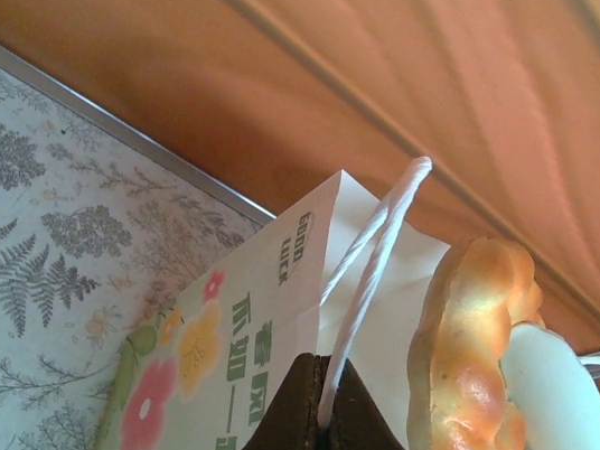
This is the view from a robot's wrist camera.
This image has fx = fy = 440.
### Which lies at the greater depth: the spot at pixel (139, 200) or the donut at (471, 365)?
the spot at pixel (139, 200)

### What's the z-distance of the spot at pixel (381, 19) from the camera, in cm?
around 38.6 cm

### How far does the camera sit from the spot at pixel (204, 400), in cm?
around 21.9 cm

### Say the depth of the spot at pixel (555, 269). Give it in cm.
around 63.7 cm

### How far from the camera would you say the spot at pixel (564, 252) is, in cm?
around 60.6 cm

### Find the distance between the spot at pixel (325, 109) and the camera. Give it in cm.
around 46.3 cm

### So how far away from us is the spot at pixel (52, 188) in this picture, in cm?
around 38.4 cm

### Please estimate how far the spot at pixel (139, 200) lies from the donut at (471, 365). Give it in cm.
around 38.0 cm

